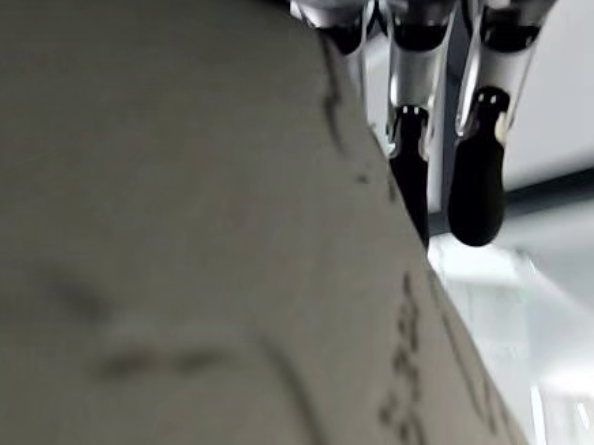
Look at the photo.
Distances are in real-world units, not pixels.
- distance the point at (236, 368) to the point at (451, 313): 42 millimeters
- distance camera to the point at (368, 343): 66 millimeters
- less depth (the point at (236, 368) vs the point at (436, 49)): The point at (236, 368)
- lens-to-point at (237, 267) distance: 65 millimeters
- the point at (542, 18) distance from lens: 87 millimeters
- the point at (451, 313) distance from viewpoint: 82 millimeters
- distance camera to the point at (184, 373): 70 millimeters
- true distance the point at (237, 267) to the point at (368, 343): 23 millimeters
